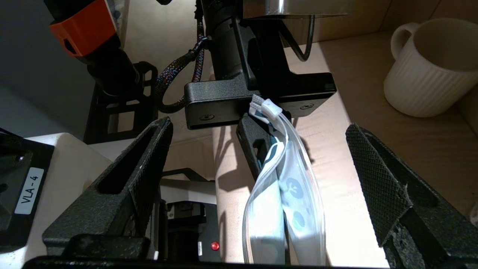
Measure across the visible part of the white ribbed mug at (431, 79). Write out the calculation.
Actual size: about 12.4 cm
Edge pixels: (431, 20), (431, 116)
Size in pixels = 116 - 20 = 96 px
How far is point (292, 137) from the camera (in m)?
0.15
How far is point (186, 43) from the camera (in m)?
1.75
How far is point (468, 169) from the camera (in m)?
0.30
